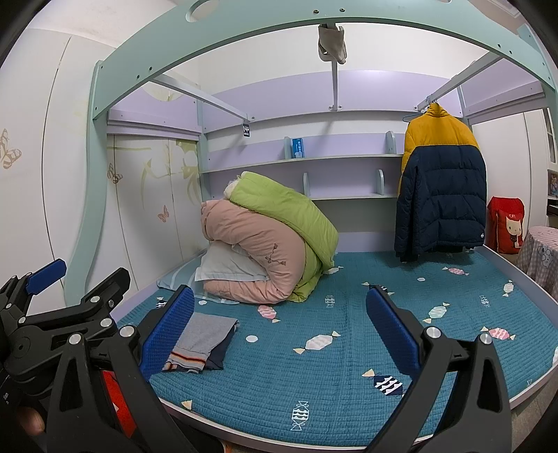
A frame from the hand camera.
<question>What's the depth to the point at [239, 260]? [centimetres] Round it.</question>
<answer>Roughly 95 centimetres</answer>
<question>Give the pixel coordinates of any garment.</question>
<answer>[202, 342]</answer>
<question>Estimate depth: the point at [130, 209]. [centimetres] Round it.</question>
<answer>Roughly 86 centimetres</answer>
